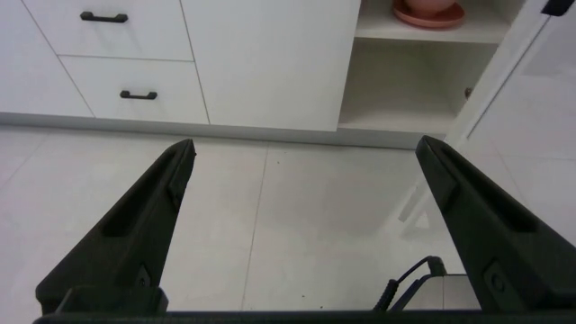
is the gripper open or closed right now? it's wide open
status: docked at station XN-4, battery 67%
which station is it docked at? it's docked at station XN-4.
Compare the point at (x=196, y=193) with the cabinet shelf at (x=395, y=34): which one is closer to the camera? The cabinet shelf at (x=395, y=34).
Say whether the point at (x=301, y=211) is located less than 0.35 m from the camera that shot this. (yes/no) No.
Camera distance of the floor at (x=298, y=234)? Roughly 0.770 m.
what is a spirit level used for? it's used to check whether a surface is perfectly horizontal or vertical.
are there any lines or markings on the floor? yes, thin straight seam lines run across it, like the joints between large tiles.
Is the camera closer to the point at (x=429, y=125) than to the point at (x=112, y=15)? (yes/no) No.
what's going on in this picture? a gripper with two dark fingers is over a pale floor, facing white cabinets with an open section that has reddish dishware on a shelf.
